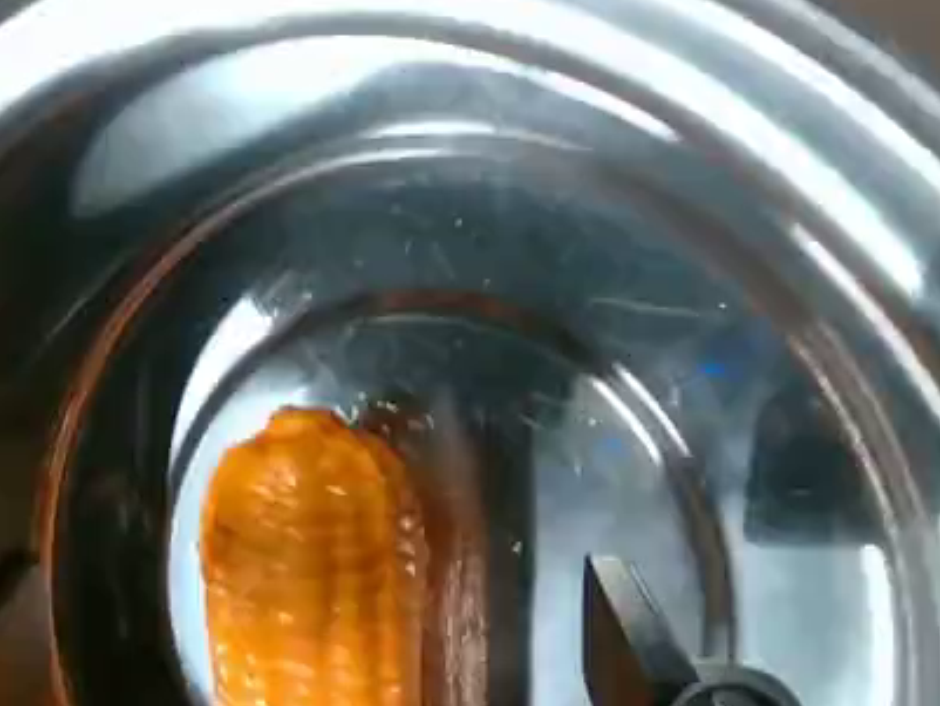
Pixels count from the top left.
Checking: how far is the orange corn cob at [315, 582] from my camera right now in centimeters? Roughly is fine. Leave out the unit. 17
